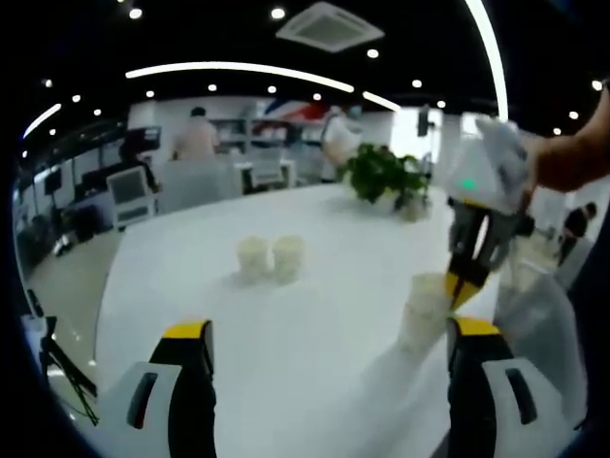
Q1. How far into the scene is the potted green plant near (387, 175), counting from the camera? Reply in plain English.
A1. Roughly 74.2 cm.

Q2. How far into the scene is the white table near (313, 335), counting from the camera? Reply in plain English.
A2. Roughly 30.4 cm.

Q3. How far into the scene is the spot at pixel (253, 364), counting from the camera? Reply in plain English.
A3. Roughly 24.8 cm.

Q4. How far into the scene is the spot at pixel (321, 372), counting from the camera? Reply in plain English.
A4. Roughly 23.8 cm.

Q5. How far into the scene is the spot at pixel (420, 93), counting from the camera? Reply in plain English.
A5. Roughly 382.8 cm.

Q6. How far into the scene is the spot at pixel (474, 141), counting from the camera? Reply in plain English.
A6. Roughly 10.9 cm.

